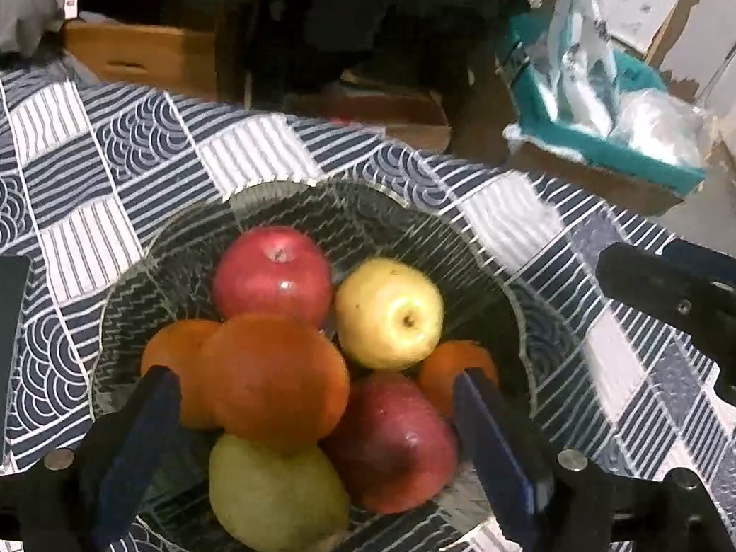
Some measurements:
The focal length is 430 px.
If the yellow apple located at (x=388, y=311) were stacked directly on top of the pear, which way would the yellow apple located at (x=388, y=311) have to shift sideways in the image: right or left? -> Left
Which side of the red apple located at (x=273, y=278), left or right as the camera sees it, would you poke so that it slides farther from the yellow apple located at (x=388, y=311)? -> Right
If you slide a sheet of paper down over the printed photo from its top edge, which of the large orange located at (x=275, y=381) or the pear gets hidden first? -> The large orange
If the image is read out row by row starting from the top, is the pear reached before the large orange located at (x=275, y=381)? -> No
